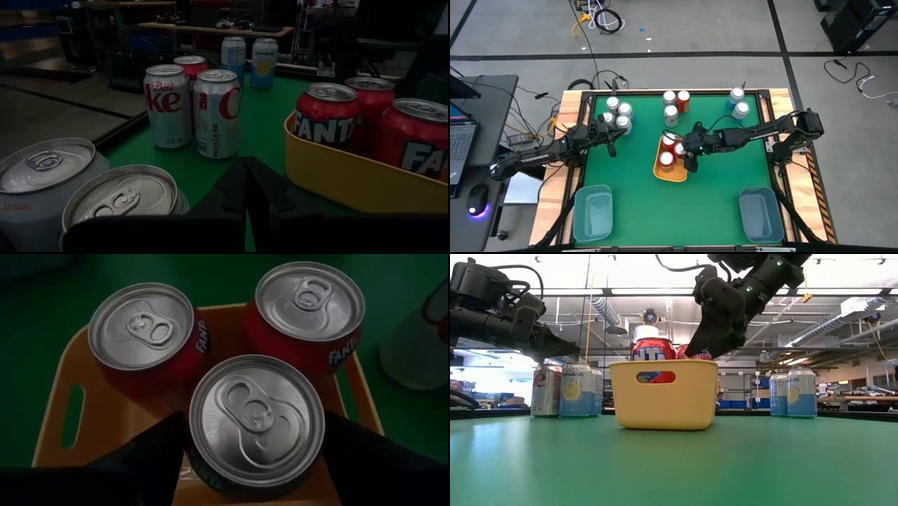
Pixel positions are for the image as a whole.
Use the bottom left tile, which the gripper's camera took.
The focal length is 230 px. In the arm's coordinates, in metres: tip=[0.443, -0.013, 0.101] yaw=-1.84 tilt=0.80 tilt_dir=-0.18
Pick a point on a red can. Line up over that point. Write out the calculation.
Red can: at (257, 423)
Where the gripper would land: (248, 419)
Offset right in the picture ≈ 0.003 m
Offset up in the picture ≈ -0.008 m
Picture right, in the arm's axes = (cos(yaw), sin(yaw)) = (cos(-1.84), sin(-1.84)) = (-0.266, -0.964)
Picture up, in the arm's axes = (-sin(yaw), cos(yaw)) = (0.964, -0.266)
Move = offset right × picture right + offset up × picture up = 0.003 × (-0.266, -0.964) + (-0.008) × (0.964, -0.266) = (-0.009, -0.001) m
Goal = tip + move = (0.443, -0.013) + (-0.009, -0.001) = (0.434, -0.014) m
Length of the move = √((-0.009)² + (-0.001)²) = 0.009 m
Lined up to begin with (within 0.02 m)? 0.009 < 0.02, so yes
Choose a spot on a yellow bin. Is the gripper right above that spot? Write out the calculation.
Yellow bin: at (56, 422)
Where the gripper would land: (248, 419)
Offset right in the picture ≈ -0.130 m
Offset up in the picture ≈ 0.009 m
Picture right, in the arm's axes = (cos(yaw), sin(yaw)) = (cos(-1.84), sin(-1.84)) = (-0.266, -0.964)
Picture up, in the arm's axes = (-sin(yaw), cos(yaw)) = (0.964, -0.266)
Move = offset right × picture right + offset up × picture up = -0.130 × (-0.266, -0.964) + 0.009 × (0.964, -0.266) = (0.043, 0.123) m
Goal = tip + move = (0.443, -0.013) + (0.043, 0.123) = (0.486, 0.110) m
Length of the move = √(0.043² + 0.123²) = 0.130 m
Lined up (within 0.02 m)? 0.130 ≥ 0.02, so no
